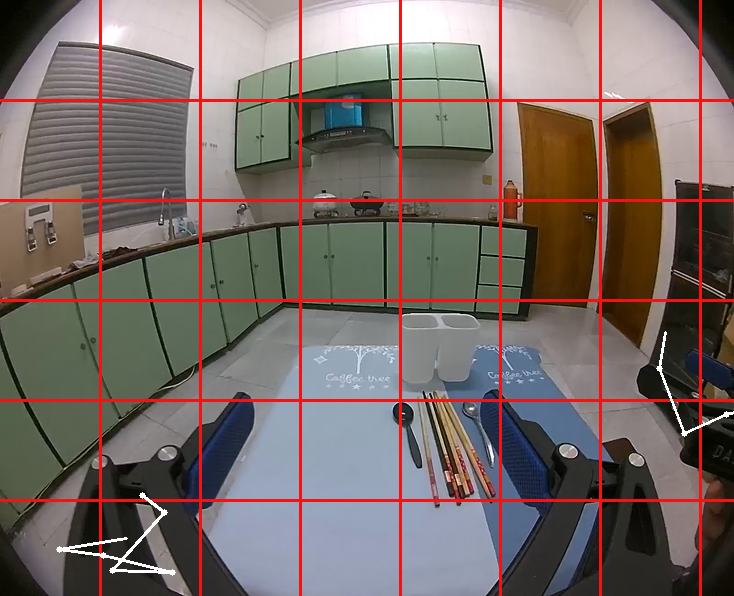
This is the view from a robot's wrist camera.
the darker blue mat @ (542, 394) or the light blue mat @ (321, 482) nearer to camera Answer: light blue mat
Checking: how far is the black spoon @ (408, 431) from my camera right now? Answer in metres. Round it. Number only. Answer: 0.4
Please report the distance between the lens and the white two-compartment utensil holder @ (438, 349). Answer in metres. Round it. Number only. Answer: 0.5
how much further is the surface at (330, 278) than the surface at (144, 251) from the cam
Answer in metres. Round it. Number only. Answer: 1.3
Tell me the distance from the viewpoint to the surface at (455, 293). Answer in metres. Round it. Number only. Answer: 2.1
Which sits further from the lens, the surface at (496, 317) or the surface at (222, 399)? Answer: surface at (496, 317)
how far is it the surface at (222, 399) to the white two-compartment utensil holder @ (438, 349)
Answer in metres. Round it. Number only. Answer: 1.2
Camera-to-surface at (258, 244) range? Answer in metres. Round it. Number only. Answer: 2.1
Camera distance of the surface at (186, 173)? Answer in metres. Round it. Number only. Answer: 1.7
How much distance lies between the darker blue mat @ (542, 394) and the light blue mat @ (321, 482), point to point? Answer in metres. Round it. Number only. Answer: 0.4
